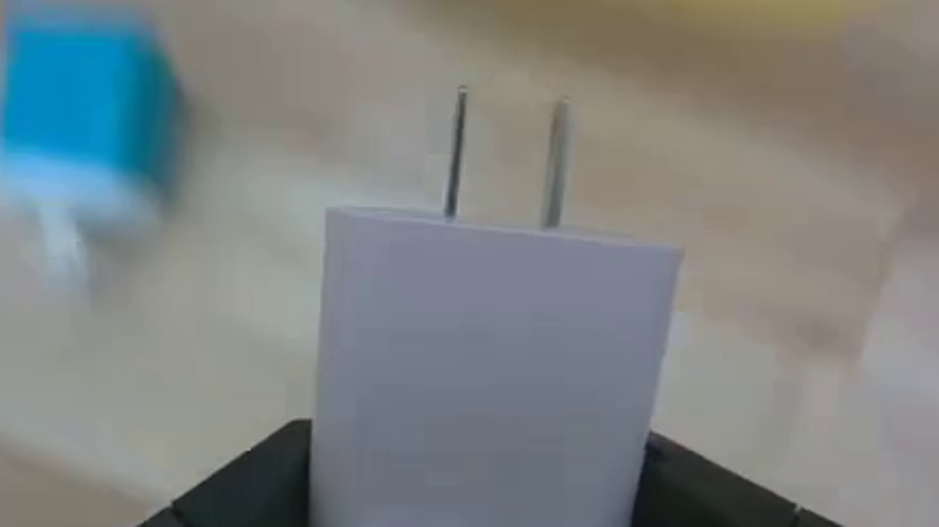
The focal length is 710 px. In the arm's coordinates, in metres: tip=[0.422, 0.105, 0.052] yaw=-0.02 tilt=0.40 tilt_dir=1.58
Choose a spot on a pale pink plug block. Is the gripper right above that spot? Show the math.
Pale pink plug block: pixel (489, 373)
Going straight down, the gripper lands at: (458, 444)
Gap right in the image ≈ 0.001 m
Gap up in the image ≈ 0.012 m
Image right, in the arm's axes = (cos(yaw), sin(yaw)) = (cos(-0.02), sin(-0.02)) = (1.000, -0.020)
Image up, in the arm's axes = (-sin(yaw), cos(yaw)) = (0.020, 1.000)
Move = gap right × image right + gap up × image up = 0.001 × (1.000, -0.020) + 0.012 × (0.020, 1.000) = (0.001, 0.012) m
New position = tip + move = (0.422, 0.105) + (0.001, 0.012) = (0.423, 0.117) m
Length of the move = √(0.001² + 0.012²) = 0.012 m
Lined up (within 0.02 m)? 0.012 < 0.02, so yes
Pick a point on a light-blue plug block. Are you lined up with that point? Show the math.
Light-blue plug block: pixel (83, 114)
Going straight down, the gripper lands at: (458, 444)
Gap right in the image ≈ -0.076 m
Gap up in the image ≈ 0.063 m
Image right, in the arm's axes = (cos(yaw), sin(yaw)) = (cos(-0.02), sin(-0.02)) = (1.000, -0.020)
Image up, in the arm's axes = (-sin(yaw), cos(yaw)) = (0.020, 1.000)
Move = gap right × image right + gap up × image up = -0.076 × (1.000, -0.020) + 0.063 × (0.020, 1.000) = (-0.075, 0.065) m
New position = tip + move = (0.422, 0.105) + (-0.075, 0.065) = (0.347, 0.170) m
Length of the move = √((-0.075)² + 0.065²) = 0.099 m
Lined up (within 0.02 m)? 0.099 ≥ 0.02, so no
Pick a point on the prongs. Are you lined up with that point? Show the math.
Prongs: pixel (556, 164)
Going straight down, the gripper lands at: (458, 444)
Gap right in the image ≈ 0.030 m
Gap up in the image ≈ 0.062 m
Image right, in the arm's axes = (cos(yaw), sin(yaw)) = (cos(-0.02), sin(-0.02)) = (1.000, -0.020)
Image up, in the arm's axes = (-sin(yaw), cos(yaw)) = (0.020, 1.000)
Move = gap right × image right + gap up × image up = 0.030 × (1.000, -0.020) + 0.062 × (0.020, 1.000) = (0.031, 0.061) m
New position = tip + move = (0.422, 0.105) + (0.031, 0.061) = (0.453, 0.166) m
Length of the move = √(0.031² + 0.061²) = 0.068 m
Lined up (within 0.02 m)? 0.068 ≥ 0.02, so no
